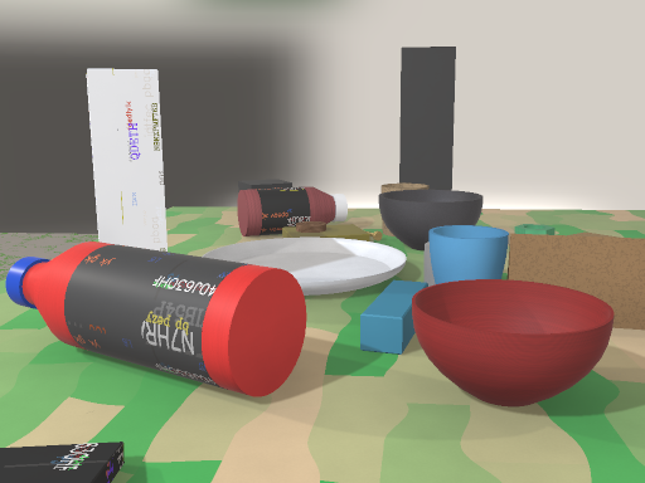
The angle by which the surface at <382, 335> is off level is 90 degrees.
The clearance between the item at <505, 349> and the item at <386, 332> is 2.4cm.
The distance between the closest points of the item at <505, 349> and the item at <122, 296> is 5.2cm.
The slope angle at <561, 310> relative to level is 78 degrees.
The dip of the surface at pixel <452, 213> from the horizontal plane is 83 degrees.
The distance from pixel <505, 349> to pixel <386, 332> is 10.3cm.
